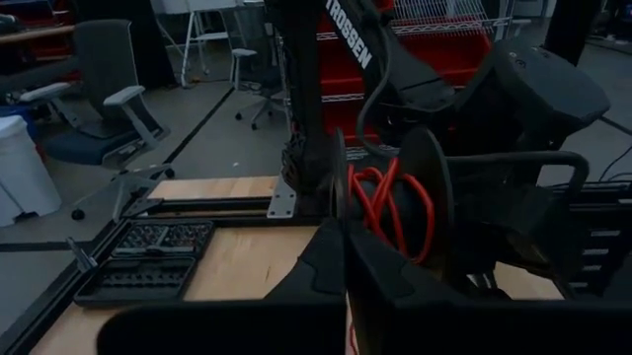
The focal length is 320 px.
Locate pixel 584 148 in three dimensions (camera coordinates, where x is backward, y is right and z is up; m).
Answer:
(-2.354, 1.983, 0.237)

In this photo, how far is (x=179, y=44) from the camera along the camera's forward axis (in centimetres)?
451.1

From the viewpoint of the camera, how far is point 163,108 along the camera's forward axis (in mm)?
3796

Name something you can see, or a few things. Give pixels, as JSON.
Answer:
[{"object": "small spool", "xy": [389, 202]}]

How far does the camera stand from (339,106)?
1893 mm

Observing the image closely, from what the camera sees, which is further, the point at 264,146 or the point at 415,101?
the point at 264,146

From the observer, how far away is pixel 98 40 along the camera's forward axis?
1.798m

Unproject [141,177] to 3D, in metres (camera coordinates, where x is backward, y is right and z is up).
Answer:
(-2.092, -1.161, 0.015)

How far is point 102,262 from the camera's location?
534 millimetres

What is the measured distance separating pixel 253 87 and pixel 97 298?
103.86 inches

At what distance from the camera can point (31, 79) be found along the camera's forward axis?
2516 millimetres

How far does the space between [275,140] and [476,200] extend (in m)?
2.640

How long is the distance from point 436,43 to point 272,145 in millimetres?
1472

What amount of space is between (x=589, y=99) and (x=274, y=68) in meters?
2.943

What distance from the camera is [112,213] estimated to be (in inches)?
79.64

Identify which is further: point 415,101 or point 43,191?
point 43,191

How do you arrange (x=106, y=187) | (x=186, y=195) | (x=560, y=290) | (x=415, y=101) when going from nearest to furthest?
(x=415, y=101) < (x=560, y=290) < (x=186, y=195) < (x=106, y=187)

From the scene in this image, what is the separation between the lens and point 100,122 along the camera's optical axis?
6.508 ft
